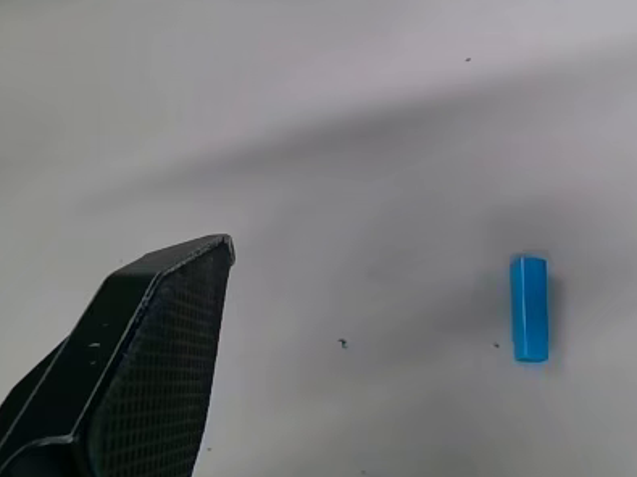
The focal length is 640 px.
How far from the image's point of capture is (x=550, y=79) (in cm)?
24.9

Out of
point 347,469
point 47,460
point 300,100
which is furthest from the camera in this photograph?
point 300,100

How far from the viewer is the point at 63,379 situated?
0.064m

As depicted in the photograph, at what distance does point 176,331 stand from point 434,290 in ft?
0.434

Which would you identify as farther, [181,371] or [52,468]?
[181,371]

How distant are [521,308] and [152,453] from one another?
0.149 meters

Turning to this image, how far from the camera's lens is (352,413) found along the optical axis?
0.166 metres

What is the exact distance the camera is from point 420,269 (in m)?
0.203

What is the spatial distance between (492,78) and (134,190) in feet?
0.462

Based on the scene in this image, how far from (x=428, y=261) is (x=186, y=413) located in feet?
0.439

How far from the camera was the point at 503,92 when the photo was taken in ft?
0.794

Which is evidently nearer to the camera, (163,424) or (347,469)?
(163,424)

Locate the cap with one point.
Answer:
(528, 306)

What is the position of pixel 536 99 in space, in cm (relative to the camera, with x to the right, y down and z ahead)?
(8.6, -5.5, 24.3)

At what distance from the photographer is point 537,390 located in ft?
0.607

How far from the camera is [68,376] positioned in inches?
2.53

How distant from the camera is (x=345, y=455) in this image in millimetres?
156

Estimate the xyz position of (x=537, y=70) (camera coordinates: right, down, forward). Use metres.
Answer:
(0.089, -0.068, 0.250)
